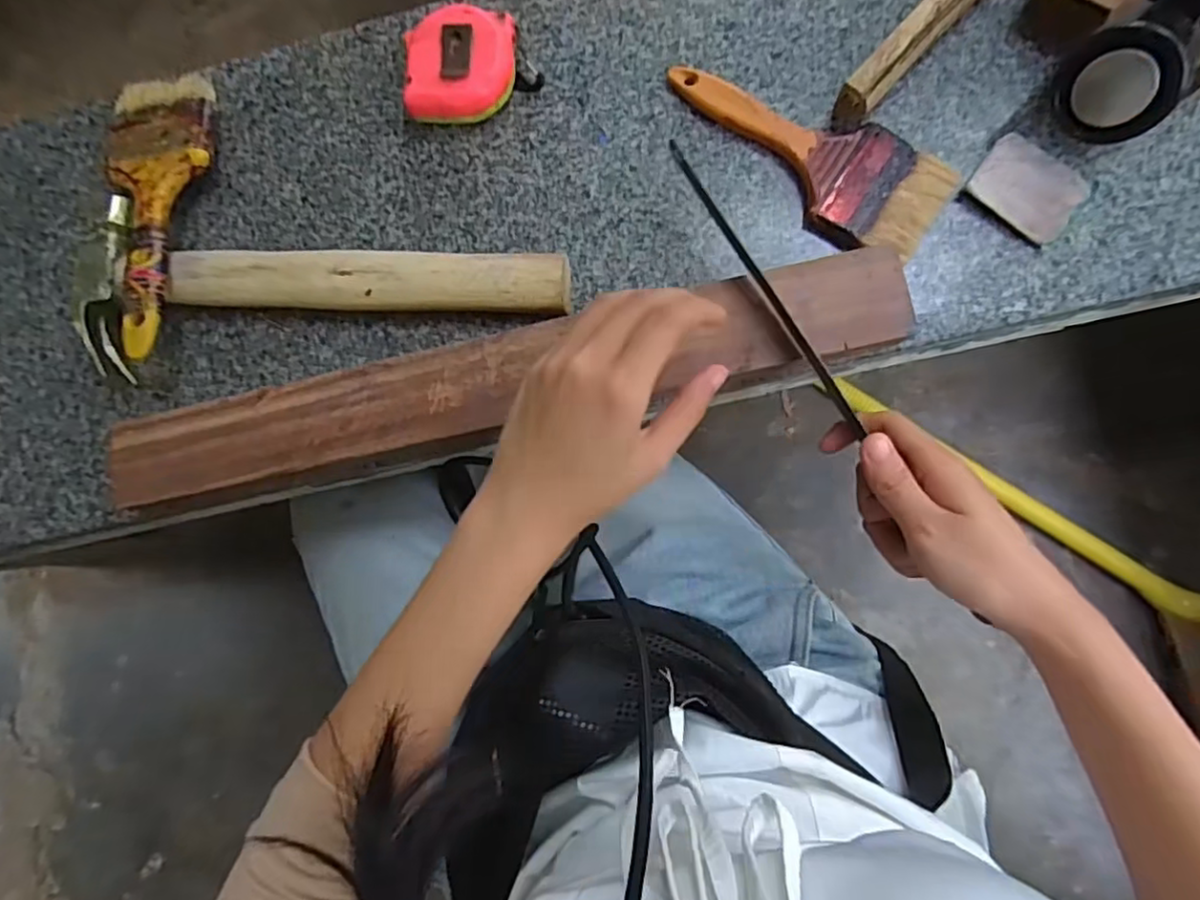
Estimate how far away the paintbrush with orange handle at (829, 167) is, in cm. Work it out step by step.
Endpoints: (666, 72), (929, 228)
Physical size ≈ 19.0 cm
Size in pixels = √((929 - 666)² + (228 - 72)²) = 306 px
Focal length ≈ 640 px
Depth = focal length · physical size / size in pixels = 640 · 19.0 / 306 = 39.7 cm
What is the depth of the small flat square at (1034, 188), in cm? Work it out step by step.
Endpoints: (984, 158), (1069, 220)
Physical size ≈ 6.3 cm
Size in pixels = √((1069 - 984)² + (220 - 158)²) = 105 px
Depth = focal length · physical size / size in pixels = 640 · 6.3 / 105 = 38.4 cm
